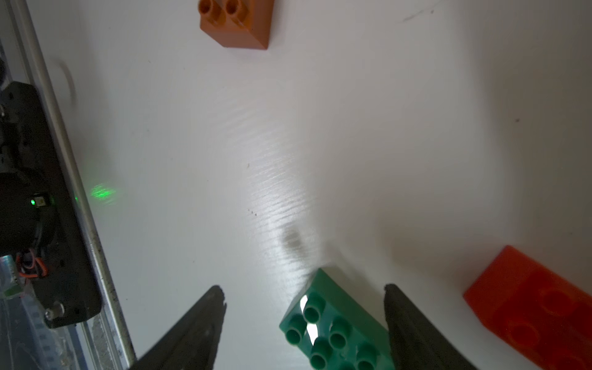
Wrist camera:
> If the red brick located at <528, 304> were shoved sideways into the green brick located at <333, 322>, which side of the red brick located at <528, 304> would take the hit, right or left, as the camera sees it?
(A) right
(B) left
B
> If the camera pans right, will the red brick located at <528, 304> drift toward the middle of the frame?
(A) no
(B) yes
B
